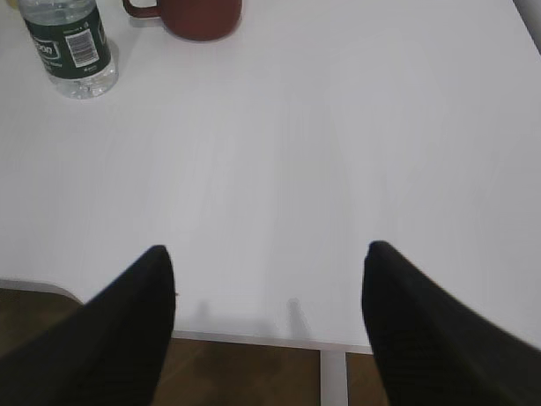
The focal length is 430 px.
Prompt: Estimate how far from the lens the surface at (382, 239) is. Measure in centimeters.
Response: 33 centimeters

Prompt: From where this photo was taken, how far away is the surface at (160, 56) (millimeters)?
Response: 429 millimeters

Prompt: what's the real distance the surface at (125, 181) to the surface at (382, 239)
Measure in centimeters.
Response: 20 centimeters

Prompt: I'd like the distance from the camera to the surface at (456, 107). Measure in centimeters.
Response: 41 centimeters

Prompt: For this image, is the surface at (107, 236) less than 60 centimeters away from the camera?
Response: Yes

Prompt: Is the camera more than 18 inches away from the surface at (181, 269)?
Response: No

